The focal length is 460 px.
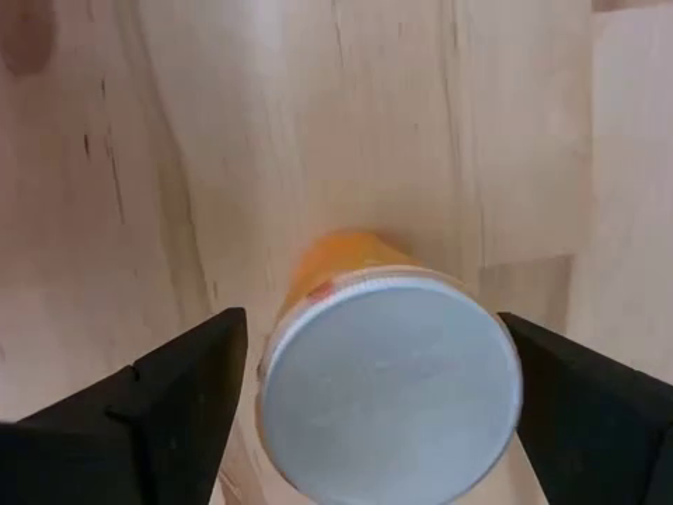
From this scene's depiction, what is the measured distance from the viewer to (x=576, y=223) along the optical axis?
143 millimetres

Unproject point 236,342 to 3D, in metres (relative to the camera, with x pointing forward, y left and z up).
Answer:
(0.097, 0.021, -0.019)

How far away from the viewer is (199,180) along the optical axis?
130mm

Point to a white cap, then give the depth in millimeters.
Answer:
(387, 386), 75 millimeters

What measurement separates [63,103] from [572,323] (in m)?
0.168

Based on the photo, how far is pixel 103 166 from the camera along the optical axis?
0.127 m

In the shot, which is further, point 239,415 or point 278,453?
point 239,415

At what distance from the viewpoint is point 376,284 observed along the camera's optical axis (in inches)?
2.85

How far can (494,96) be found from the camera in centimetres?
13.2

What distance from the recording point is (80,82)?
0.122 meters

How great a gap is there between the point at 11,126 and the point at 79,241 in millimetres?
35

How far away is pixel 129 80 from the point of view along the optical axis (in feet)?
0.404

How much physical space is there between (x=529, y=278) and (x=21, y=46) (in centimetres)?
16.1

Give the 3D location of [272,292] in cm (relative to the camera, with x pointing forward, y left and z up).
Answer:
(13.9, 2.0, -1.2)

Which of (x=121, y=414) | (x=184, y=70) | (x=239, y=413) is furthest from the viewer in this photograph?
(x=239, y=413)

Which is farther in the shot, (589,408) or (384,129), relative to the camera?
(384,129)

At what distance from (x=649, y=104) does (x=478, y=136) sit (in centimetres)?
5.4

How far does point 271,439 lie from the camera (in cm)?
7.6
